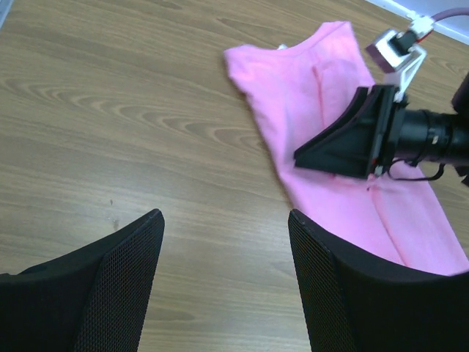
**Compute the depth of the pink cloth located at (298, 87) in camera coordinates. I need it in centimetres. Round it.**
39 centimeters

**how much left or right till im lined up with the pink cloth located at (298, 87)
I need it in centimetres. Round it.**
9 centimeters to the right

